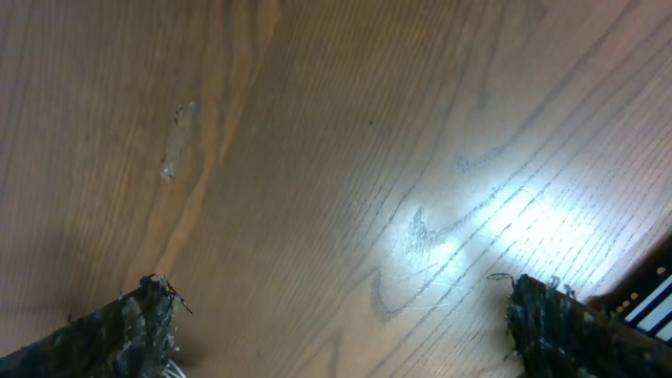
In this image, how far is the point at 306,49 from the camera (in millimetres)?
273

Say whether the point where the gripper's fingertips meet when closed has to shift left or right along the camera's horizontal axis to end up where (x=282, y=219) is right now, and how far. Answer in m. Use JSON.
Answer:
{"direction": "left", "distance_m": 0.047}

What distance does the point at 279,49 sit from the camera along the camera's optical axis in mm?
275

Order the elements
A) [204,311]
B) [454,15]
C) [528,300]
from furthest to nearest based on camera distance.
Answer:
[204,311] → [454,15] → [528,300]

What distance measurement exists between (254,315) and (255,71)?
250 mm

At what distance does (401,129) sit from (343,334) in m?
0.225

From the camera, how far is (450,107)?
0.277 metres

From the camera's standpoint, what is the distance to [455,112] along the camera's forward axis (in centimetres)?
27.8

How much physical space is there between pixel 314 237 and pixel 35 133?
0.933ft

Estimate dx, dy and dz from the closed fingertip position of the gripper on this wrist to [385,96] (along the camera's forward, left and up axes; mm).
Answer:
(184, -44, 110)

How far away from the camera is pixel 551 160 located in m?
0.283

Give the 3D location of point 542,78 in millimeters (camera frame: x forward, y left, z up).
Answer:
(263, -163, 85)

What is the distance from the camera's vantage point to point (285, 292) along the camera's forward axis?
13.92 inches

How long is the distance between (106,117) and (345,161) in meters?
0.223

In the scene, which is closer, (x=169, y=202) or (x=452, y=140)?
(x=452, y=140)

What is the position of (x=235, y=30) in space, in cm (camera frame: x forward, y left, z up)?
(27.4, 7.8, 12.7)

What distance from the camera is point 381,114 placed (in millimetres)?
285

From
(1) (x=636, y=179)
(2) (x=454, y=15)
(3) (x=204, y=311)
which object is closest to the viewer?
(2) (x=454, y=15)

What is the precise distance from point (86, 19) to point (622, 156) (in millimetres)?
459

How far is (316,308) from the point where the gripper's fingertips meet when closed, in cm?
27.7

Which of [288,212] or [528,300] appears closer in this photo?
[528,300]

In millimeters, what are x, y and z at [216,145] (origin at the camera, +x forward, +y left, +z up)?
(308, 105, 38)

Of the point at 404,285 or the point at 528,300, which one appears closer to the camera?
the point at 528,300

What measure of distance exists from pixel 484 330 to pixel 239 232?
0.266 meters

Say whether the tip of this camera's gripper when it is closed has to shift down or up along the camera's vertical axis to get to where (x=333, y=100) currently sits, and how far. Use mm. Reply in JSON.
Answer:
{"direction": "up", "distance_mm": 108}

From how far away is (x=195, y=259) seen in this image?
35.1 cm

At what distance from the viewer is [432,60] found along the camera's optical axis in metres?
0.267
